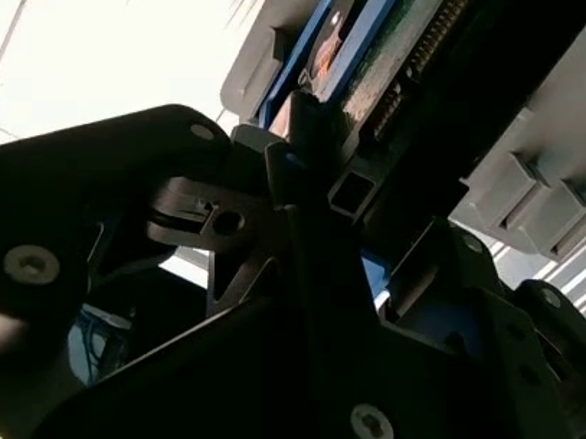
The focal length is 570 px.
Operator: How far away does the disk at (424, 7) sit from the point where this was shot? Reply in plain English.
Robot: 107 millimeters or so.
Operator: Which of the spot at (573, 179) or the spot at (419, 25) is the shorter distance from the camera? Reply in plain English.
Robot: The nearer one is the spot at (419, 25).
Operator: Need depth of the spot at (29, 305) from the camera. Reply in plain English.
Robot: I'd say 67 millimeters.
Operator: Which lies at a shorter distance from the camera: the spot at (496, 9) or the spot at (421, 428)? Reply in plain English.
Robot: The spot at (421, 428) is nearer the lens.
